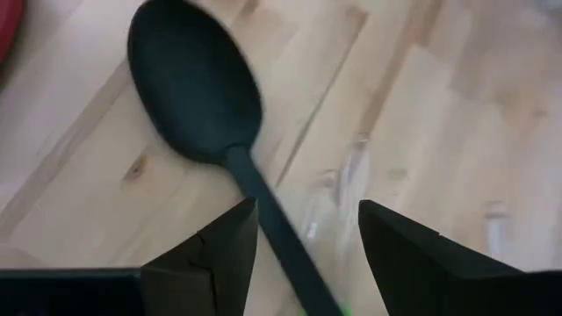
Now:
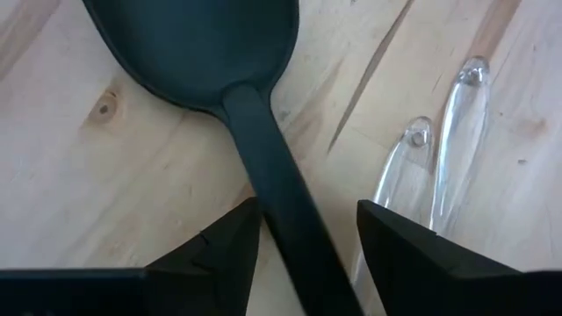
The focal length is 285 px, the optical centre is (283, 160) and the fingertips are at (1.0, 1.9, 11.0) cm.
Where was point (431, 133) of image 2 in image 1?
[336, 179]
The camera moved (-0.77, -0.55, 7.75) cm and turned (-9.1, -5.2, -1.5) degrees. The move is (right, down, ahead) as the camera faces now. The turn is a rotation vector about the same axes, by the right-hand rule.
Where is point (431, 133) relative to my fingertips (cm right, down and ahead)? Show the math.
In image 1: (336, 179)
Lens distortion: small
Without the rotation = (336, 179) rotated by (9.1, 5.2, 1.5) degrees = (364, 135)
Shift in x = 364 - 431 = -67 px
Pixels from centre = 364 - 283 = 81 px
Depth = (focal length × move right - pixels from centre × move ahead) / shift = (285 × (-0.77) - 81 × 7.75) / (-67) = (-219.45 - 627.75) / (-67) = -847.2 / (-67) = 12.6 cm
Right of the camera = (x - centre x) × depth / focal length = (431 - 283) × 12.6 / 285 = 6.5 cm
Down from the camera = (y - centre y) × depth / focal length = (133 - 160) × 12.6 / 285 = -1.2 cm
From the fingertips = (right, down, depth) - fingertips = (6.5, -1.2, 12.6) - (1.0, 1.9, 11.0) = (5.5, -3.1, 1.6) cm
If I closed now, would that point be between the fingertips? no
